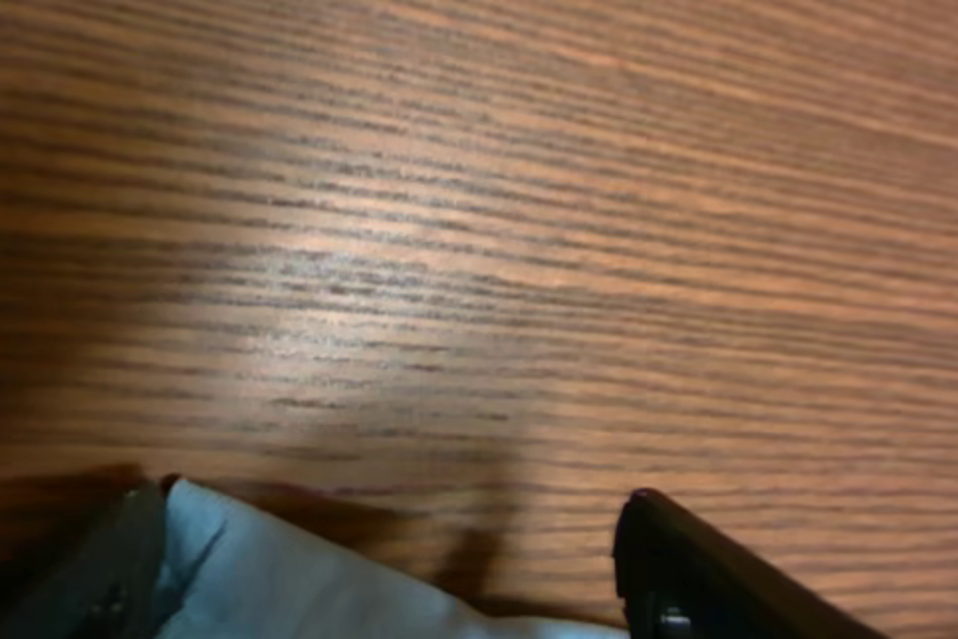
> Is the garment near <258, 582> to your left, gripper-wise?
Yes
